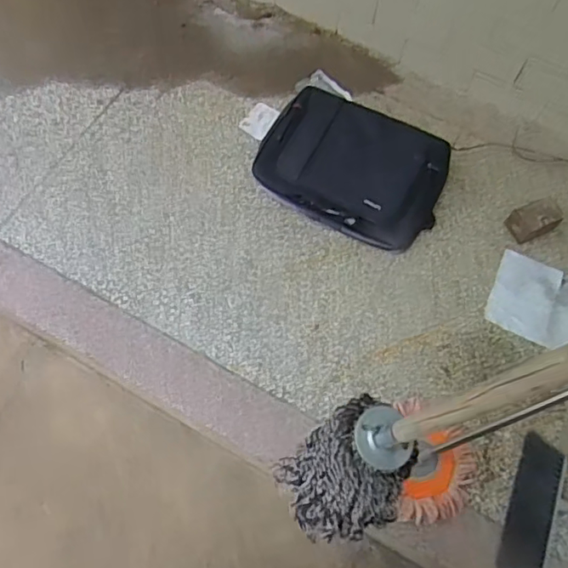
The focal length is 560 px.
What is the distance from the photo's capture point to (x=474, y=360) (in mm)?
1198

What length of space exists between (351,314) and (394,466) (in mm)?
562

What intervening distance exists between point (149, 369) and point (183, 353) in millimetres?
77

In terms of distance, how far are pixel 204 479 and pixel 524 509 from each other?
0.651m

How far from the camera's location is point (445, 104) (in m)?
1.472

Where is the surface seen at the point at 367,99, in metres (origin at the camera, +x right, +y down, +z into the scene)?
(0.225, -0.498, 1.503)

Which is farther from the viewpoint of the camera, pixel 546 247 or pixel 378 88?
pixel 378 88

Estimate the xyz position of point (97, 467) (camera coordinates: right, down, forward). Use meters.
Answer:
(-0.407, 0.400, 1.218)

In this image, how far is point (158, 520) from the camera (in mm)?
1192

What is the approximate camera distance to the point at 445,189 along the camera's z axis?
1378mm

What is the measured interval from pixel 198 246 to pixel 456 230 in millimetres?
608

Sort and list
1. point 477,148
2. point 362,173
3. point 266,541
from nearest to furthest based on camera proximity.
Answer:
point 266,541 → point 362,173 → point 477,148

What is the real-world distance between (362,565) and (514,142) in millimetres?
1070

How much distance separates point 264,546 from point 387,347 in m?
0.485

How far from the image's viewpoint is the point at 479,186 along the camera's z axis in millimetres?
1382

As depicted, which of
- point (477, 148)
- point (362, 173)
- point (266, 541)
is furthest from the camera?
point (477, 148)

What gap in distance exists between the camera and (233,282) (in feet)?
4.107

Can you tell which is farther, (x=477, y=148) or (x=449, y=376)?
(x=477, y=148)

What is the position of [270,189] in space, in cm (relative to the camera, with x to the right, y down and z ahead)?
(-3.2, -22.7, 133.6)

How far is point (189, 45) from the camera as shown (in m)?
1.596

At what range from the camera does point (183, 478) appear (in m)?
1.219

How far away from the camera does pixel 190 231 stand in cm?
129.7

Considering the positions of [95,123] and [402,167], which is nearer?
[402,167]
